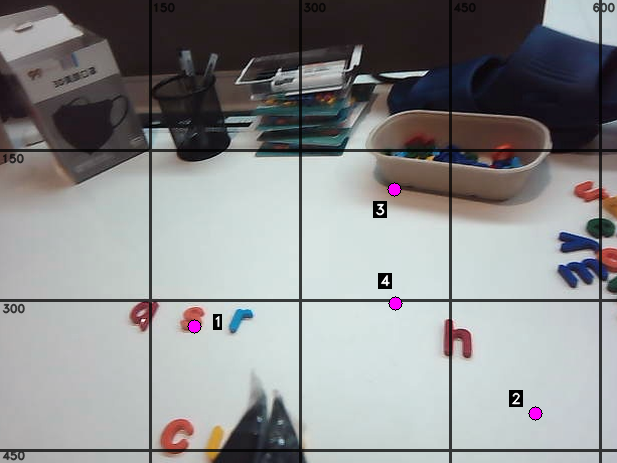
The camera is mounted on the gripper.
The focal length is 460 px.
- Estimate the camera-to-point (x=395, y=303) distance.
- 0.403 metres
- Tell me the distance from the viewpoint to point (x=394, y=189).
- 0.532 metres
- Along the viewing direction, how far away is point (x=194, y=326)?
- 0.416 metres
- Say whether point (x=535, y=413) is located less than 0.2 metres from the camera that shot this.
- no
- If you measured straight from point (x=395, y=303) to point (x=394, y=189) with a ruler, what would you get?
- 0.173 metres
